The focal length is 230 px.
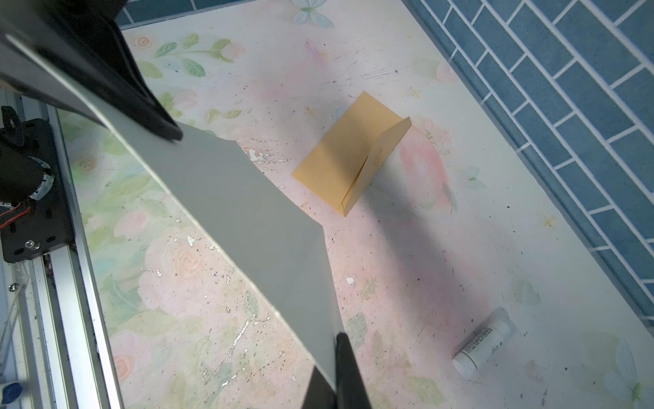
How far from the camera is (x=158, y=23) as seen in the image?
1.460ft

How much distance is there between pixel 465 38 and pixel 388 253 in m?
0.474

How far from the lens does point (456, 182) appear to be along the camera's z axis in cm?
41.6

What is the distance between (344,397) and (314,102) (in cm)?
44.2

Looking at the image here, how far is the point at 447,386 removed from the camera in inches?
12.46

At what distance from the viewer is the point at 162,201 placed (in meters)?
0.345

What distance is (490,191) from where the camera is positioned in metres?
0.418

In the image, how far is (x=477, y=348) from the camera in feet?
1.034

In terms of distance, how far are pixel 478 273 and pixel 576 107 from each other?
0.303 m

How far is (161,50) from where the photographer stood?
42.6 centimetres

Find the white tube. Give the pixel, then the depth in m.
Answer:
(483, 347), 0.314 m

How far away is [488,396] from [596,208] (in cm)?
36.0

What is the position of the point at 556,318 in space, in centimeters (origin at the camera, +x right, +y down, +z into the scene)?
(35.3, 15.4, 36.3)

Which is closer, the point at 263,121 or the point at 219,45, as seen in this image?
the point at 263,121

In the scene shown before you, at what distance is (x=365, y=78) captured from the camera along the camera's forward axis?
1.520ft

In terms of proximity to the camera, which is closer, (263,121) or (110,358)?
(110,358)

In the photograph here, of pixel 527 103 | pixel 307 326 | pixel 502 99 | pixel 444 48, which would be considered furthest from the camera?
pixel 444 48

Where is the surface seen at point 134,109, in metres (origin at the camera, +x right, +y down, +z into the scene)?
(-0.063, -0.031, 0.073)
